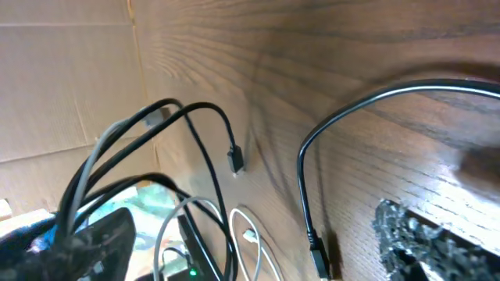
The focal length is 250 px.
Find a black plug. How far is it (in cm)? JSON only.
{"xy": [235, 154], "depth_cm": 26.5}
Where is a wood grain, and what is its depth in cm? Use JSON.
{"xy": [276, 58], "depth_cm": 18.0}
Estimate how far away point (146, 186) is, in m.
1.032
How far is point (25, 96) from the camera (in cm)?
74.4
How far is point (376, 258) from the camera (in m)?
0.137
